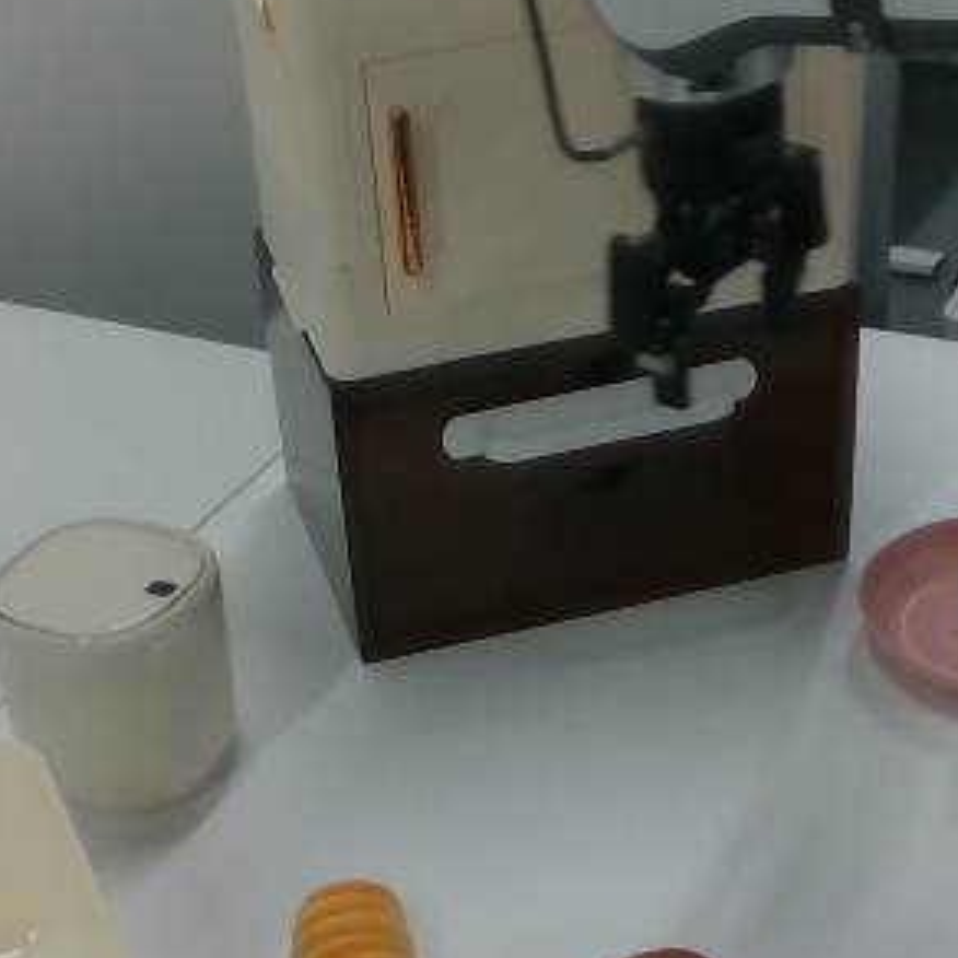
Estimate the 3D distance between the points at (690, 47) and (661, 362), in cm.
24.3
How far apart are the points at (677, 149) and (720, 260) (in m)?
0.07
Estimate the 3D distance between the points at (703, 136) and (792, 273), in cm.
13.7
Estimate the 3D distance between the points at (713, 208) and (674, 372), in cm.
8.7
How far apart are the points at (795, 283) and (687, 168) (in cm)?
12.7
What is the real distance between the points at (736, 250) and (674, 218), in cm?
5.0
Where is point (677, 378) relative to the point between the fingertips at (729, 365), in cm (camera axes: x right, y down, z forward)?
-3.4, 1.0, -3.9
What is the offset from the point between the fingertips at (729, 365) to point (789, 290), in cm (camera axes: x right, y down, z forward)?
3.2, -4.1, 0.2
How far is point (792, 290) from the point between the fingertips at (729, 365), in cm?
5.3
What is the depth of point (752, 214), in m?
1.03
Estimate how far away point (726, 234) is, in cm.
101.9
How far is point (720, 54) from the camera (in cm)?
82.8
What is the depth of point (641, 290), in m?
1.00
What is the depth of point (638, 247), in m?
1.00
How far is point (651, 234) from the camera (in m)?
1.01
